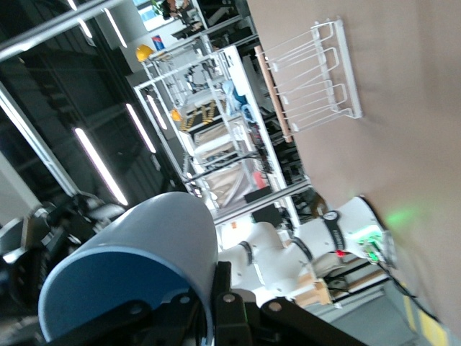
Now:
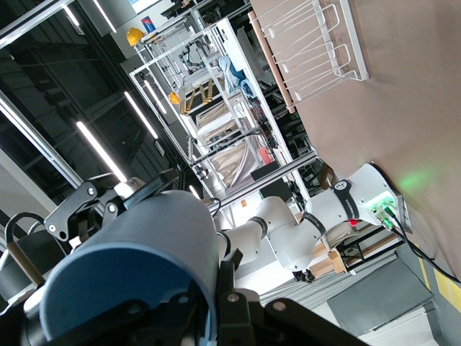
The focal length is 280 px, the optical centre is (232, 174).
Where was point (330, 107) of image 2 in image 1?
[326, 140]
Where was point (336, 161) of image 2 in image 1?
[327, 191]
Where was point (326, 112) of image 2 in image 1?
[321, 143]
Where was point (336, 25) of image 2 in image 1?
[335, 66]
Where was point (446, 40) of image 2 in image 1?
[431, 92]
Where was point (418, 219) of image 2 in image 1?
[403, 255]
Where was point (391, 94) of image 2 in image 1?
[382, 134]
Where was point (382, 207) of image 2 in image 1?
[369, 241]
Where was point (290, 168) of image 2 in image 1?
[283, 194]
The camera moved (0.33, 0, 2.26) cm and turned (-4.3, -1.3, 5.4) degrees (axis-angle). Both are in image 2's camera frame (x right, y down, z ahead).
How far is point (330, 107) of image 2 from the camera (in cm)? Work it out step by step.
Match in image 1: (326, 140)
Lens distortion: small
Without the rotation = (326, 140) rotated by (4.3, 1.3, -5.4) degrees = (330, 109)
Shift in y = 109 − 107 = 2 px, too small to triangulate
Depth by eye ≈ 98.9 cm
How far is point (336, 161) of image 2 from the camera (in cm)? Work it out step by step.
Match in image 1: (327, 191)
Lens distortion: small
Without the rotation = (327, 191) rotated by (4.3, 1.3, -5.4) degrees = (334, 161)
Shift in x = 334 − 336 = -2 px, too small to triangulate
Depth by eye ≈ 127.9 cm
